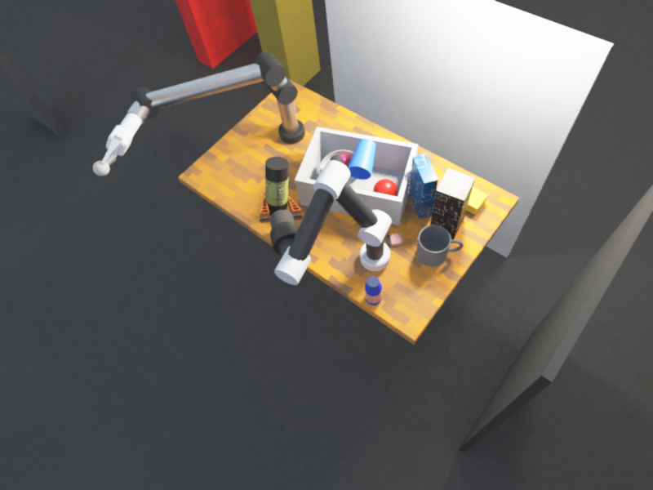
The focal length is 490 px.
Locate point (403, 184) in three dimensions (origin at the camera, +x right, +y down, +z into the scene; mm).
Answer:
(207, -163, 1309)

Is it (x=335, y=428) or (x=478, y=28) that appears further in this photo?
(x=335, y=428)

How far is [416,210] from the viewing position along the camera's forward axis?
139.0cm

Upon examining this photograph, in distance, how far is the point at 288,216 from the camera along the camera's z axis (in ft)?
4.02

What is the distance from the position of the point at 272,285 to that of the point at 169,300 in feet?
1.51

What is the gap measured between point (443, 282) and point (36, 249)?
202.4cm

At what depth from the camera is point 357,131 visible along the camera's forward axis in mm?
1575

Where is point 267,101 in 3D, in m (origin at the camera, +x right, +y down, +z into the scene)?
(-0.204, -0.493, 1.678)

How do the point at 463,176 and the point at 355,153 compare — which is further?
the point at 355,153

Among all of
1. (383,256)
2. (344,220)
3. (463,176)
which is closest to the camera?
(463,176)

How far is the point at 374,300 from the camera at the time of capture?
124.7 centimetres

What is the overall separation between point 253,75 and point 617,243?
3.228 feet

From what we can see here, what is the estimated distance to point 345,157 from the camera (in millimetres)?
1408

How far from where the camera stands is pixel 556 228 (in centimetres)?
216.4

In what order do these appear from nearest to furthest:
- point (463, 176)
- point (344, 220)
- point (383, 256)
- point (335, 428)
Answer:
point (463, 176), point (383, 256), point (344, 220), point (335, 428)

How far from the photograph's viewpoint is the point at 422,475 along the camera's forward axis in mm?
1727

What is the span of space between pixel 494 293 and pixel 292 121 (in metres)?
1.13

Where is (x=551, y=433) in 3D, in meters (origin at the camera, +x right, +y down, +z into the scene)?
(0.811, 0.678, 1.757)

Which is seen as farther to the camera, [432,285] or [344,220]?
[344,220]

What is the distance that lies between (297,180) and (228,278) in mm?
971

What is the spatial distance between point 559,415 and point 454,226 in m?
0.98

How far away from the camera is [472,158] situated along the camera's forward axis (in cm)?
179.2

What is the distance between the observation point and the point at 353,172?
137.3cm
